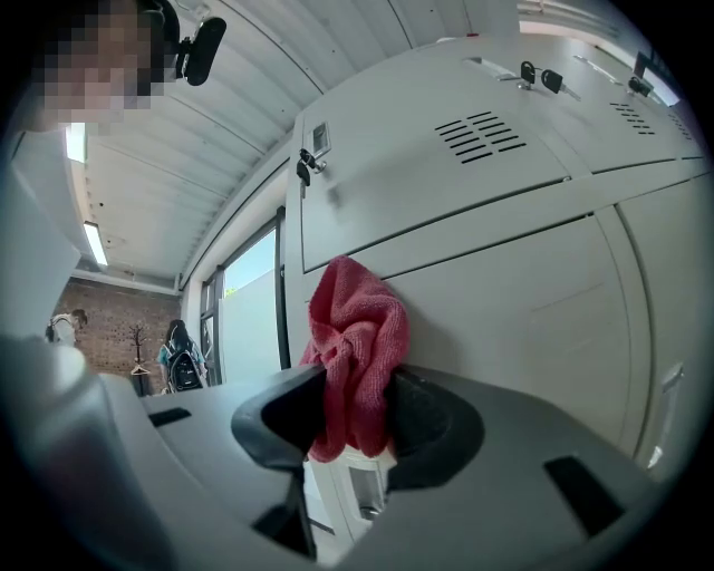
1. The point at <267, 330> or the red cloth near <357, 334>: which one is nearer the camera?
The red cloth near <357, 334>.
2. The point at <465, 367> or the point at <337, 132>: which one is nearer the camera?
The point at <465, 367>.
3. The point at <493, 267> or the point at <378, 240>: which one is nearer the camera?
The point at <493, 267>.
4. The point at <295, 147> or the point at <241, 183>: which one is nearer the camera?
The point at <295, 147>.
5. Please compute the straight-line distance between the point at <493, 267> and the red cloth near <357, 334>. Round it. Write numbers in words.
Ten centimetres.
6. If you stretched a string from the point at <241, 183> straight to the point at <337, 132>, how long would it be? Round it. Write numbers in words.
One hundred seventy-eight centimetres.
